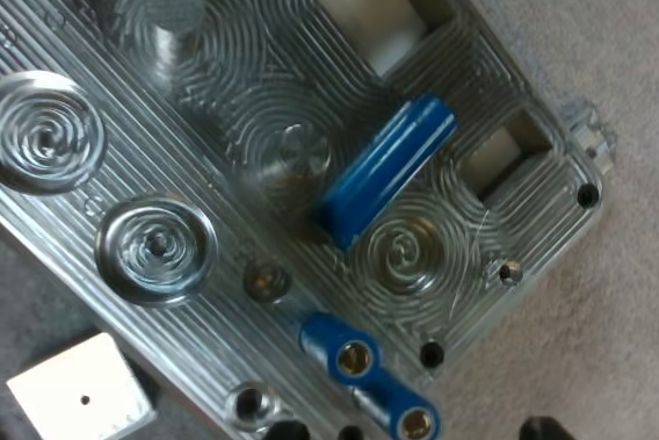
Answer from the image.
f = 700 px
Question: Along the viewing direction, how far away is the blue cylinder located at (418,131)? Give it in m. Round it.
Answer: The blue cylinder located at (418,131) sits about 0.25 m away.

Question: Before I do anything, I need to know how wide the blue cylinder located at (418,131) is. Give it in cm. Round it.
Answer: Probably around 2 cm.

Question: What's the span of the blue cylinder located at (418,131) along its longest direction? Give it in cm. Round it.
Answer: Roughly 6 cm.

